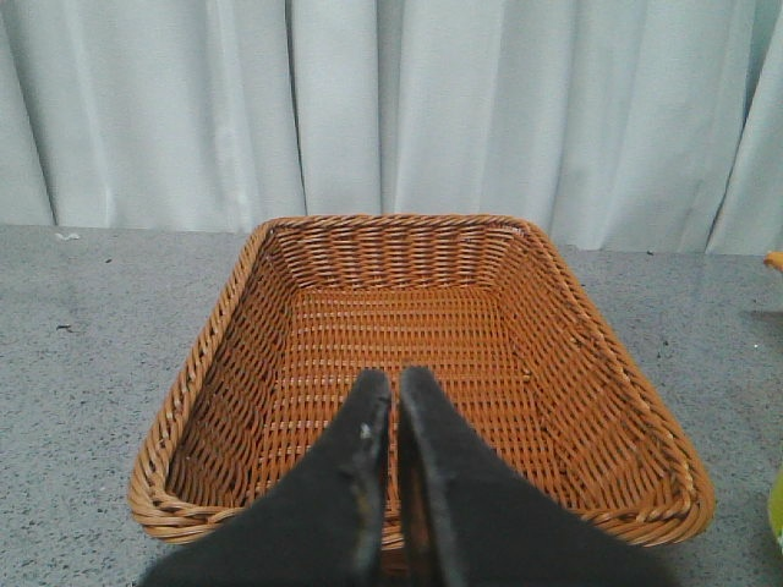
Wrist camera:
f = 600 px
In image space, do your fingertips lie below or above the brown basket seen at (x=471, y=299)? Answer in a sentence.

In the frame, the fingertips are below the brown basket seen at (x=471, y=299).

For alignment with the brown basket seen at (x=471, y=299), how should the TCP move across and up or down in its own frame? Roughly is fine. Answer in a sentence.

Move 0.07m to the right and 0.13m down.

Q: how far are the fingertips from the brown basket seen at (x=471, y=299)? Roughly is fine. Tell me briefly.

0.39m.

